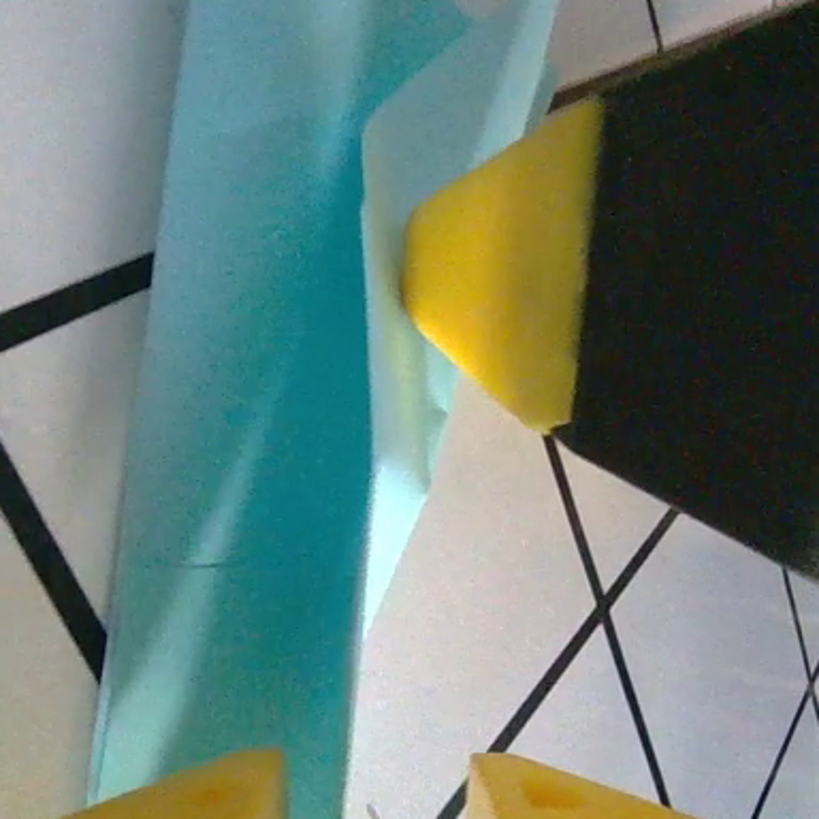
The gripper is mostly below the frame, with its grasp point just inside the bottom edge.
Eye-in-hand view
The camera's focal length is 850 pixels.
**Question:** How much left-right adjustment before the fingers are lined up with the light teal paper at column 250, row 478? I need it in cm. Reply in plain English.
**Answer:** Centering the tool tip on the light teal paper at column 250, row 478 calls for a sideways translation of 1.7 cm to the left.

**Question:** Along the approach axis only, how far from the fingertips to the light teal paper at column 250, row 478? I need it in cm. Reply in plain English.
**Answer:** Looking down the gripper's axis, the fingertips are behind the light teal paper at column 250, row 478 by 3.5 cm.

**Question:** Based on the wrist camera, what up or down move of the end effector aligns it with the light teal paper at column 250, row 478? I need it in cm. Reply in plain English.
**Answer:** In the eye-in-hand camera, the up/down gap between the gripper's aim and the light teal paper at column 250, row 478 is 2.2 cm up.

